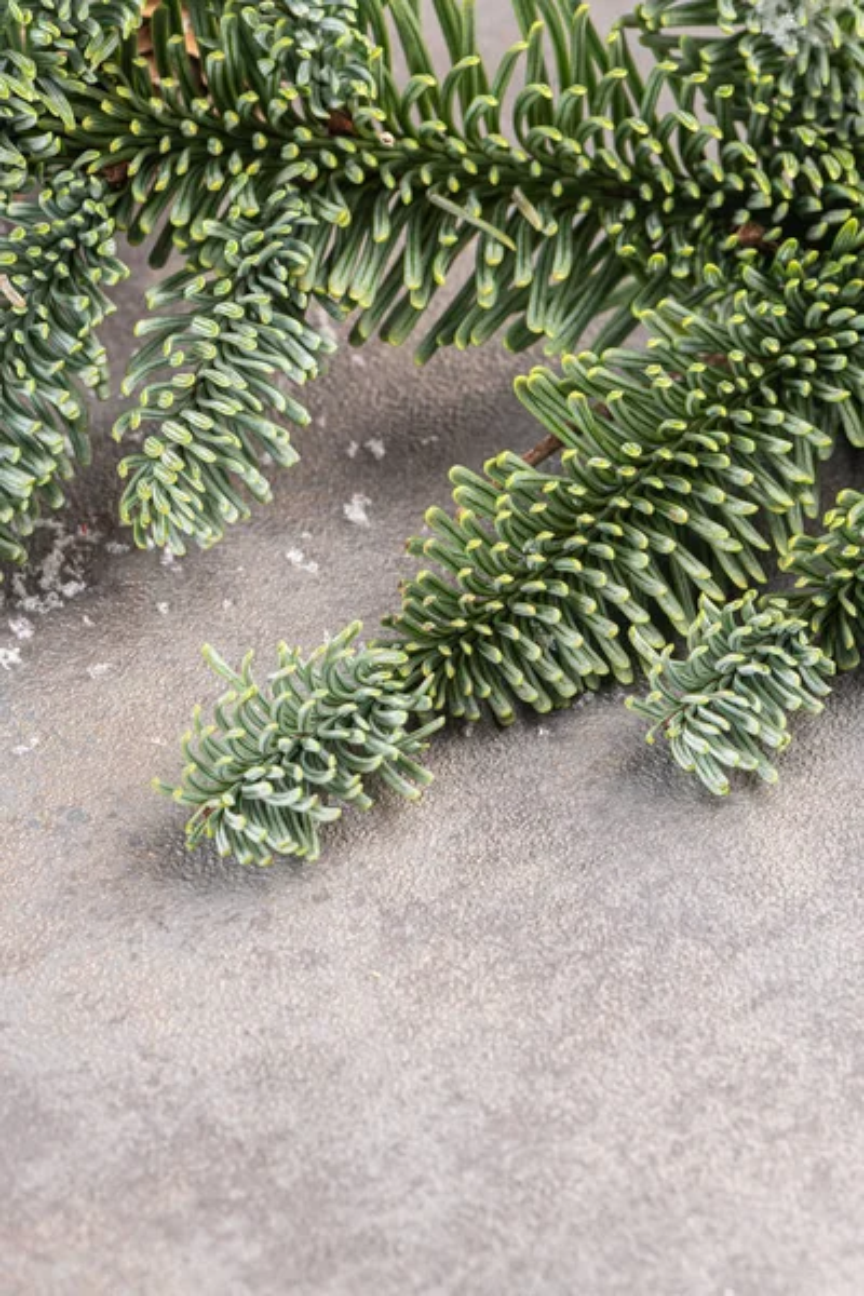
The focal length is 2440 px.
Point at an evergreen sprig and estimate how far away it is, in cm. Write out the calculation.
Pixel: (219, 379)
Opposite edges: (167, 543), (279, 193)
Apparent size = √((279 − 167)² + (543 − 193)²) = 367 px
True size ≈ 7.5 cm
Distance from the camera = focal length × true size / apparent size = 2440 × 7.5 / 367 = 49.9 cm
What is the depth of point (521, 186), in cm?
51.2
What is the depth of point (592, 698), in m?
0.51
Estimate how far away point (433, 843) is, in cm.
48.9
